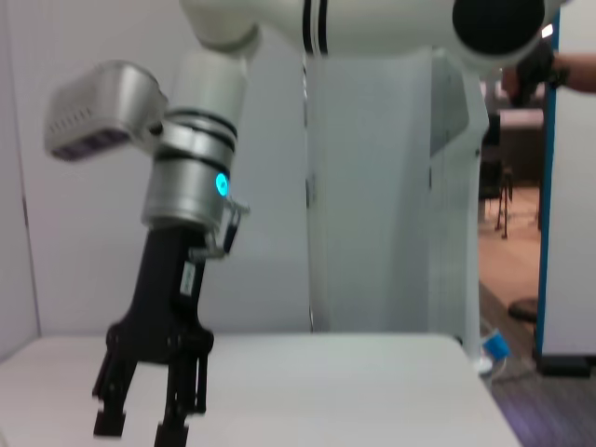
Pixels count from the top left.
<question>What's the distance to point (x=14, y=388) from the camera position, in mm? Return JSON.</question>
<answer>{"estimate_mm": 636}</answer>
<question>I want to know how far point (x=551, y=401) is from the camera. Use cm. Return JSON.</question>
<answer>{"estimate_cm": 203.0}</answer>
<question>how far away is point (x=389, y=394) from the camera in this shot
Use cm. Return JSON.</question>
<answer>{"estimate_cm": 59.2}</answer>
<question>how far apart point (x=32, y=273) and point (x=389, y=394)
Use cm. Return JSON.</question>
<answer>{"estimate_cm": 51.4}</answer>
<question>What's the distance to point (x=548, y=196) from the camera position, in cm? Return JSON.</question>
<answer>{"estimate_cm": 218.6}</answer>
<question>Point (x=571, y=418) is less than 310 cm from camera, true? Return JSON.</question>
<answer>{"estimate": true}</answer>
